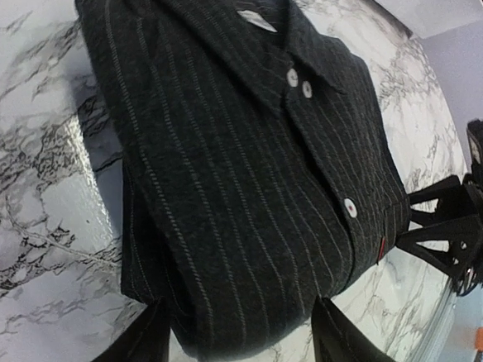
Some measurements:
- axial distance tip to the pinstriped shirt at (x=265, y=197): 0.034 m
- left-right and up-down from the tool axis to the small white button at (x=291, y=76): 0.029 m to the right, then 0.072 m up
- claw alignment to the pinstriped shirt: 0.010 m to the right, then 0.031 m up
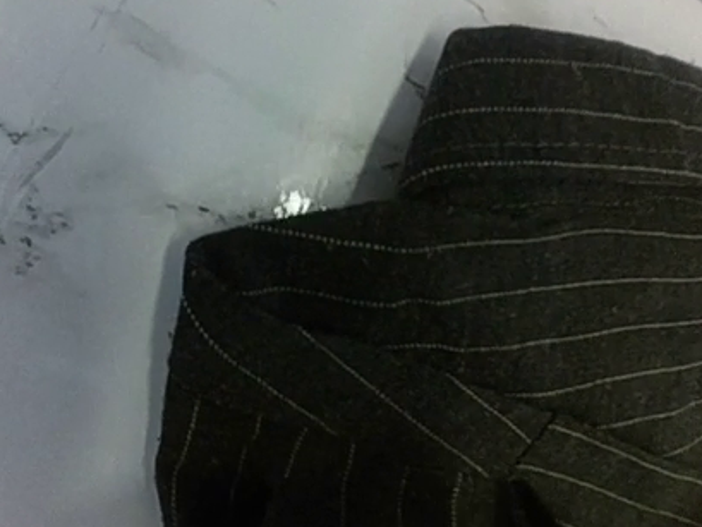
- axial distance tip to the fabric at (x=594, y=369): 0.023 m
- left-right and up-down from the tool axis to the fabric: 0.040 m to the right, then 0.012 m up
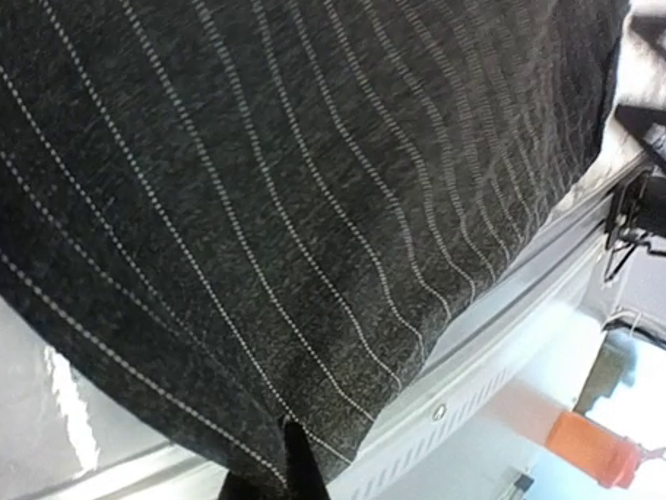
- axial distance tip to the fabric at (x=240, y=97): 0.039 m
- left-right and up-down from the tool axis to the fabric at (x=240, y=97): 0.007 m to the left, then 0.062 m up
